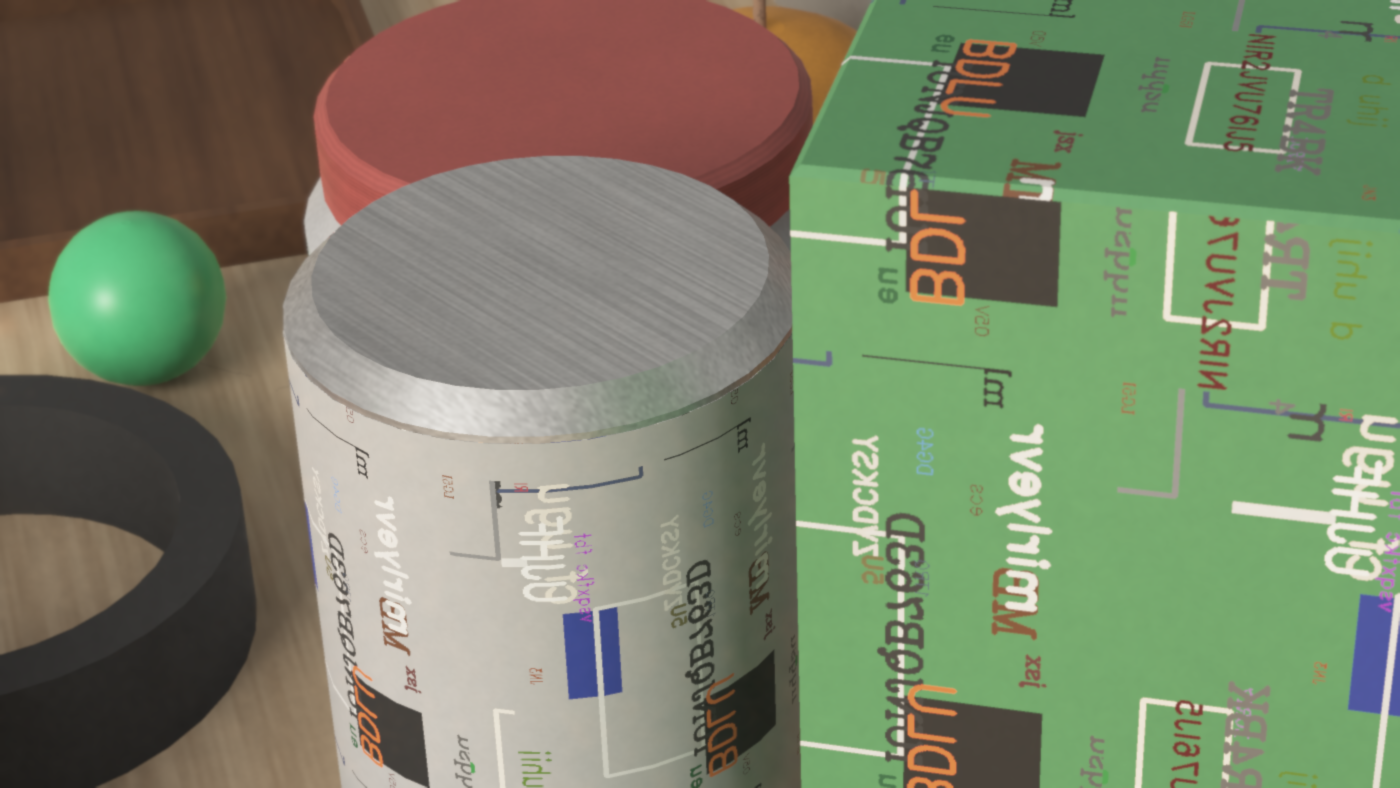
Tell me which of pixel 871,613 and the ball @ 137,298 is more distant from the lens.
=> the ball @ 137,298
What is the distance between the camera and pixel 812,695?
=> around 28.7 cm
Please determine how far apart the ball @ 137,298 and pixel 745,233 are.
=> around 21.2 cm
